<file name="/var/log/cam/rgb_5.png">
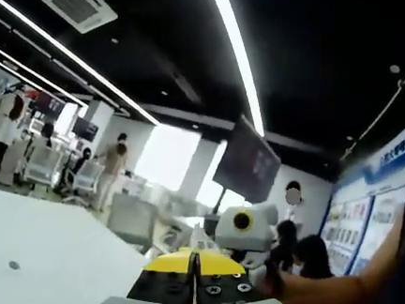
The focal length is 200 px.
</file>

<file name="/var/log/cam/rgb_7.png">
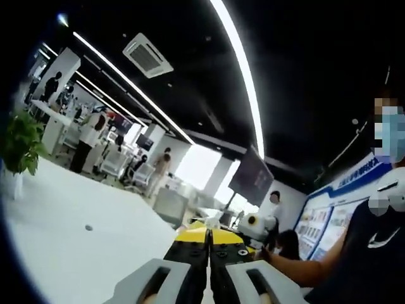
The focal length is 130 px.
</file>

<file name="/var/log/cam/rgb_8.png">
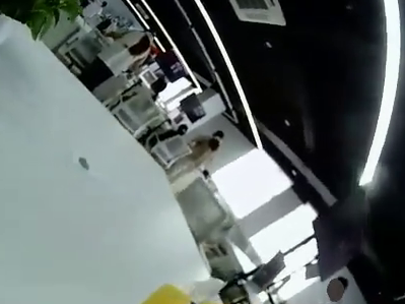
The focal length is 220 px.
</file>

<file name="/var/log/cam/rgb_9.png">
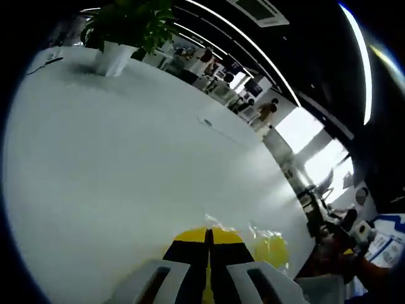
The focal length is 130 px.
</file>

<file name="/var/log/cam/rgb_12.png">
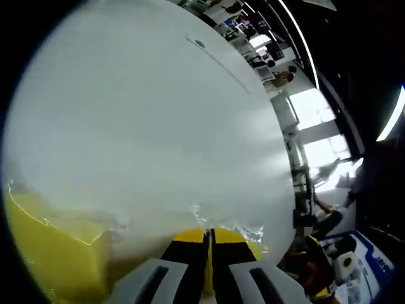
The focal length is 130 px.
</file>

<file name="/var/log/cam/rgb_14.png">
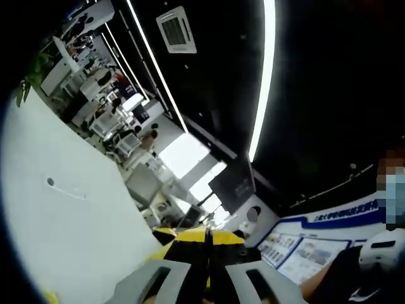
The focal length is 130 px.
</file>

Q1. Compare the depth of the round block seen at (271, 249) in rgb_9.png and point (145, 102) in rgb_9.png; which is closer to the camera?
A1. The round block seen at (271, 249) in rgb_9.png.

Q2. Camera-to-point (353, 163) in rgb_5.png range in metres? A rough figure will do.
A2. Roughly 2.8 m.

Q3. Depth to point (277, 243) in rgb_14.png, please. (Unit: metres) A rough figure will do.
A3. Roughly 2.6 m.

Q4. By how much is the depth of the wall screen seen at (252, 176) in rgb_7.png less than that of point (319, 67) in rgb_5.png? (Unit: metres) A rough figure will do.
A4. 0.8 m.

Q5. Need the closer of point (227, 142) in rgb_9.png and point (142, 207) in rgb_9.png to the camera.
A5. Point (142, 207) in rgb_9.png.

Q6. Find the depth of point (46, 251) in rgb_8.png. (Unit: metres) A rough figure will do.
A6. Roughly 0.2 m.

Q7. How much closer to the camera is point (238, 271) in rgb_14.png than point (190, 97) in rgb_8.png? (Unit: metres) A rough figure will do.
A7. 3.7 m.

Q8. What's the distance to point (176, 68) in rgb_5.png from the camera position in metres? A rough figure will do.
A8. Roughly 3.1 m.

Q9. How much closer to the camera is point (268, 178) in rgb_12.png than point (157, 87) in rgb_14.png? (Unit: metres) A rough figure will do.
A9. 4.3 m.

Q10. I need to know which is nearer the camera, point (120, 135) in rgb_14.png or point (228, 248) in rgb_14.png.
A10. Point (228, 248) in rgb_14.png.

